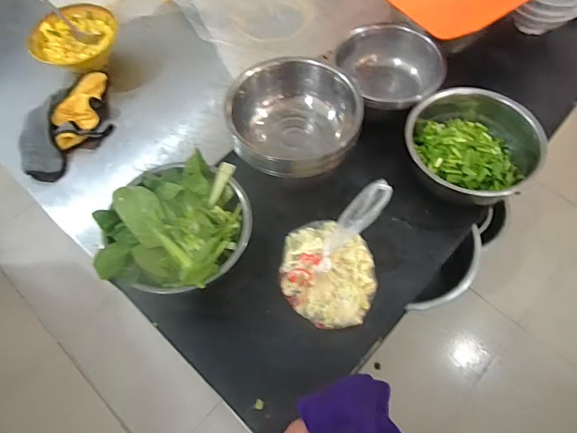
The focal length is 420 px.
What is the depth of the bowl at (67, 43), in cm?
102.5
